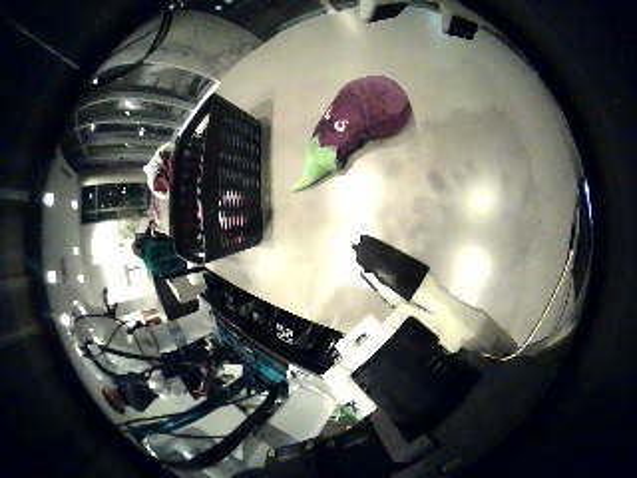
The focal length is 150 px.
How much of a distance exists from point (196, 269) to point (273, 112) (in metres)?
1.507

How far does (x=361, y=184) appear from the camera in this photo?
0.710ft

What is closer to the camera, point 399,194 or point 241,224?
point 399,194

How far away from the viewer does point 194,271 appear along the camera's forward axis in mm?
1159

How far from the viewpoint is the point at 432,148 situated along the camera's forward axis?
0.158 m

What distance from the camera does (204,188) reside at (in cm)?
19.9

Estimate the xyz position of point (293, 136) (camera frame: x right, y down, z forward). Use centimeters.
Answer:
(-4.4, -19.9, 26.6)

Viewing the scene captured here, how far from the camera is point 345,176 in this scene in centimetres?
22.7

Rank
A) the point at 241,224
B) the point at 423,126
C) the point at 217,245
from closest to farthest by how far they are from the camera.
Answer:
the point at 423,126 < the point at 217,245 < the point at 241,224

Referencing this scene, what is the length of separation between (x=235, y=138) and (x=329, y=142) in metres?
0.205

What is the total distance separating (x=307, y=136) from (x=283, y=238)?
8.05 inches

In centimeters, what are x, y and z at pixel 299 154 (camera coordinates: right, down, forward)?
(-3.1, -15.4, 26.4)

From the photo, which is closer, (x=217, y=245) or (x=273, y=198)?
(x=217, y=245)

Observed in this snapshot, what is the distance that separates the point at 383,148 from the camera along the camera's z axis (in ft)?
0.634

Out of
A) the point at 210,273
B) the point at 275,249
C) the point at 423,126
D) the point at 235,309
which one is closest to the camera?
the point at 423,126

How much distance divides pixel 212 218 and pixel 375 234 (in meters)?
0.260

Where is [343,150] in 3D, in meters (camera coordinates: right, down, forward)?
(0.039, -0.120, 0.192)

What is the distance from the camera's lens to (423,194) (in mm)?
175

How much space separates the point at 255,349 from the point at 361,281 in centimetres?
33.1

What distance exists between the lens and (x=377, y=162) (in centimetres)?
20.1

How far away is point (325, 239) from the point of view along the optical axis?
10.05 inches

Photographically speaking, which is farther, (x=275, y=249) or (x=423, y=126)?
(x=275, y=249)

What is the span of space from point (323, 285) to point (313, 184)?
183 mm
